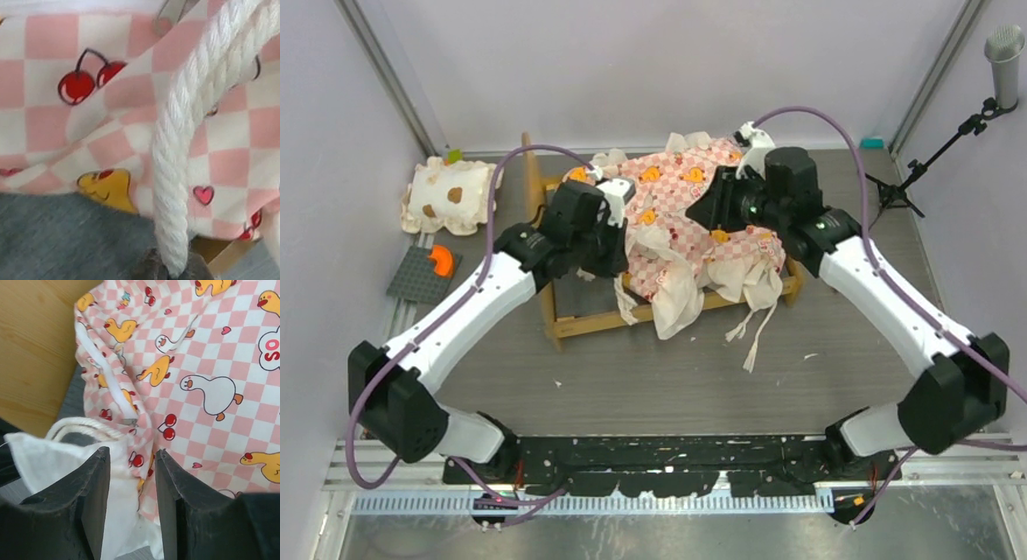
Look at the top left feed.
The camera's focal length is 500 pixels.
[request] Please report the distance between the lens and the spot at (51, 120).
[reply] It's roughly 18.4 cm from the lens.
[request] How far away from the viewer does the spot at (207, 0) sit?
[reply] Depth: 16.4 cm.
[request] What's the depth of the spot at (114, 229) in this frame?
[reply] The spot at (114, 229) sits about 26.1 cm away.
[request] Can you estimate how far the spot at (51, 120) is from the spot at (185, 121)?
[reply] Around 8.4 cm.
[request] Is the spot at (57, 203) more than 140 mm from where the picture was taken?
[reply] Yes.
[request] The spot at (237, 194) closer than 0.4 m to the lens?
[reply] Yes.
